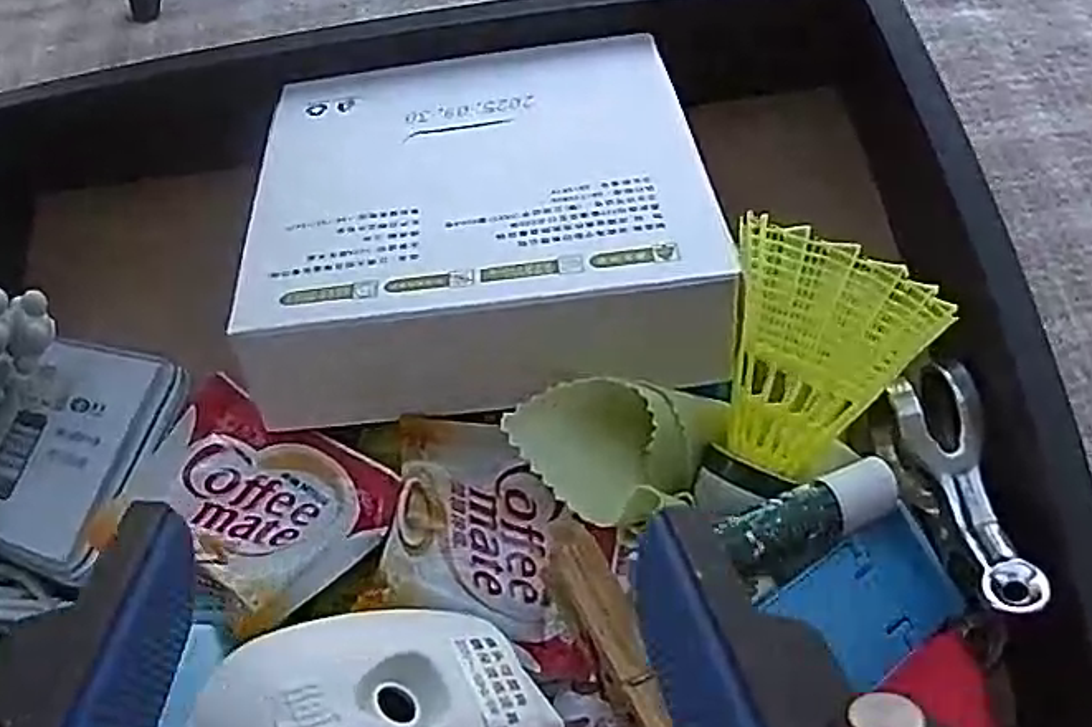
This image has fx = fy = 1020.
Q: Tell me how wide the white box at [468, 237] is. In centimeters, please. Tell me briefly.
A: 11.9 centimetres
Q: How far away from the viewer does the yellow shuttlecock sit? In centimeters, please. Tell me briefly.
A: About 22.2 centimetres.
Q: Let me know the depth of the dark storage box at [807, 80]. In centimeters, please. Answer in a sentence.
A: Its depth is about 32.6 centimetres.
